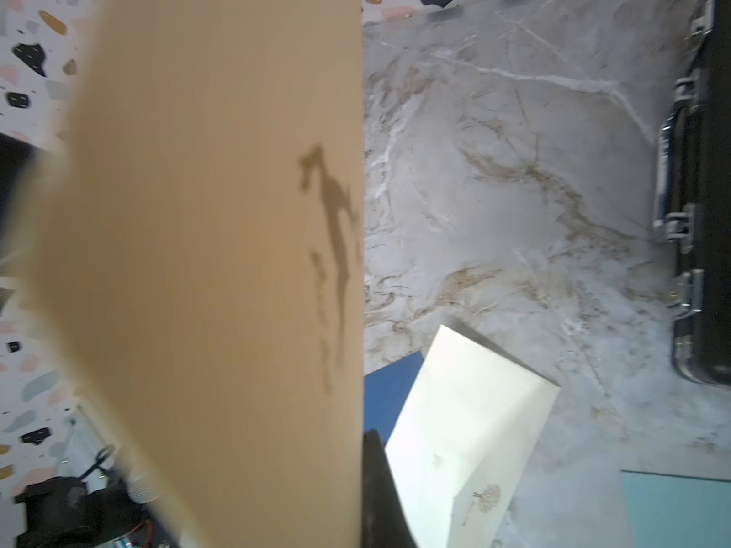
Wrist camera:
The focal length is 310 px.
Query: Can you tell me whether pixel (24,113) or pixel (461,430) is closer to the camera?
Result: Pixel (461,430)
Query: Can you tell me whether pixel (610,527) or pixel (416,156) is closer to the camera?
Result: Pixel (610,527)
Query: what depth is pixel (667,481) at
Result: 221 mm
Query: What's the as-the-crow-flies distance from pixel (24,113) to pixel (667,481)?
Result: 917 mm
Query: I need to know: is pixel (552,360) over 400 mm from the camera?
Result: No
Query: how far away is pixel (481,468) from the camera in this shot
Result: 267 mm
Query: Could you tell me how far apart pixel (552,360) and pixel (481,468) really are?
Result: 107 mm
